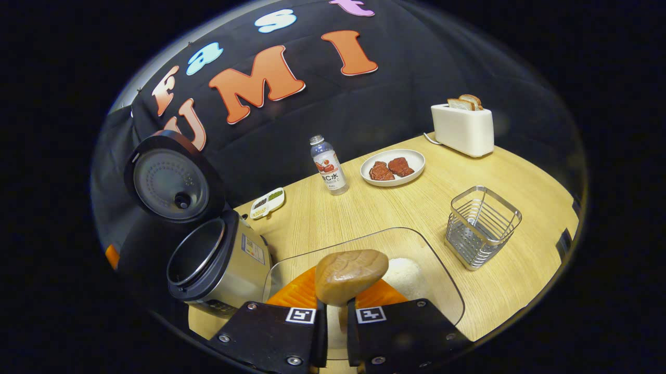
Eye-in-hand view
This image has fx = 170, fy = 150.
The distance from the camera to the small divided dish at column 268, row 203 comes out to 590 millimeters.
As far as I can tell, the bench at column 363, row 213 is 383 millimeters from the camera.
From the lens, the drink bottle at column 329, row 165 is about 431 millimeters away.
